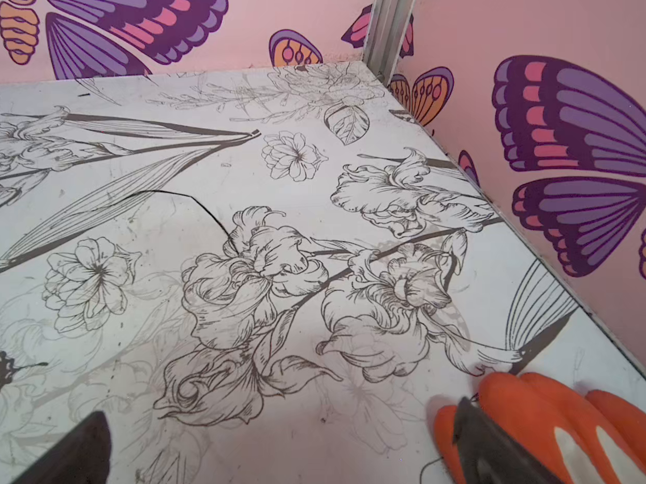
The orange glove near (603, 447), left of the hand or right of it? right
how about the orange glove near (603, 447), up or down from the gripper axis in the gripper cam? down
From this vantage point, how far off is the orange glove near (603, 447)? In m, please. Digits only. 0.150
